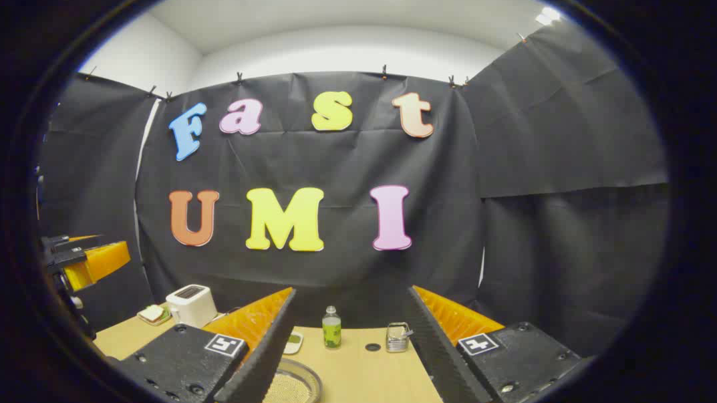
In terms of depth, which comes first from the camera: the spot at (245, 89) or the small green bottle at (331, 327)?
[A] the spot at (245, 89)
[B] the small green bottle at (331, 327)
B
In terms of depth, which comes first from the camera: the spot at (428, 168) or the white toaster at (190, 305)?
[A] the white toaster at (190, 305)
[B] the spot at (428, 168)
A
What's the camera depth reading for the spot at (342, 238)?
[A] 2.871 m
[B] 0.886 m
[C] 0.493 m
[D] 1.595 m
B
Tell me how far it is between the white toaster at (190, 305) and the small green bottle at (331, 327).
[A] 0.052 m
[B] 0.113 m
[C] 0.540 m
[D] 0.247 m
C
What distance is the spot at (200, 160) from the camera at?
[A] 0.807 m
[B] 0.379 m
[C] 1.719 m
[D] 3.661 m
A
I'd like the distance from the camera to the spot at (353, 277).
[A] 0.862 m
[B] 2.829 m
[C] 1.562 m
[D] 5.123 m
A
